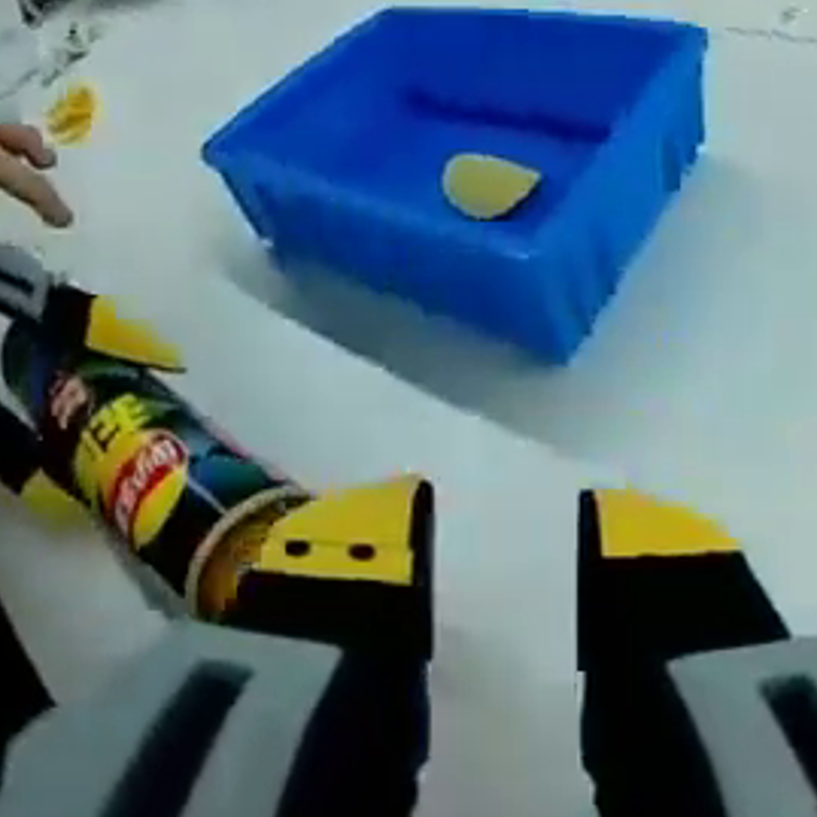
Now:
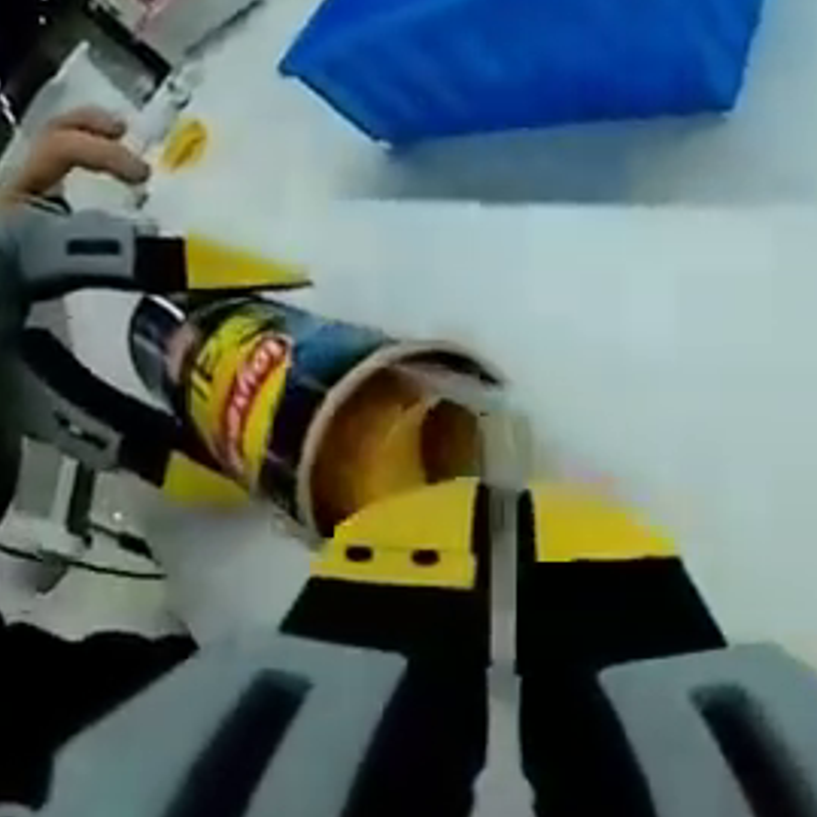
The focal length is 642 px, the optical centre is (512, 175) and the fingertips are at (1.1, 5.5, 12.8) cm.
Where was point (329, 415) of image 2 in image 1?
[222, 531]
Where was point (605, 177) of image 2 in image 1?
[457, 377]
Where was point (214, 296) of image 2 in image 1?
[107, 360]
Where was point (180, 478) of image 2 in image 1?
[37, 493]
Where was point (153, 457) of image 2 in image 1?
[17, 468]
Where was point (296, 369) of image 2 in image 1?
[193, 478]
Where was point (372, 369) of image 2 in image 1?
[259, 503]
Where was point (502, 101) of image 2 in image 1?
[386, 277]
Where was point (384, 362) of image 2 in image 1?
[269, 500]
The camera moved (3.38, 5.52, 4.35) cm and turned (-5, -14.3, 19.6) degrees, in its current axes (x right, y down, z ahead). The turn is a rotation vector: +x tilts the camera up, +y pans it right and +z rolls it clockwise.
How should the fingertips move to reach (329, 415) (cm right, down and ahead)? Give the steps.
In image 1: (222, 531)
Lens distortion: too large to triangulate
Depth ~ 13.2 cm
Right of the camera ~ -4.1 cm
Down from the camera ~ 5.4 cm
Offset = (right, down, depth) - fingertips = (-4.1, 5.4, 13.2) - (1.1, 5.5, 12.8) = (-5.2, -0.1, 0.4) cm
If I closed now, would that point be between the fingertips? no
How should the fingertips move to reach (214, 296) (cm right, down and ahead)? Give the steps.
In image 1: (107, 360)
Lens distortion: too large to triangulate
Depth ~ 22.6 cm
Right of the camera ~ -11.5 cm
Down from the camera ~ 4.7 cm
Offset = (right, down, depth) - fingertips = (-11.5, 4.7, 22.6) - (1.1, 5.5, 12.8) = (-12.6, -0.8, 9.8) cm
If I closed now, would that point be between the fingertips? no
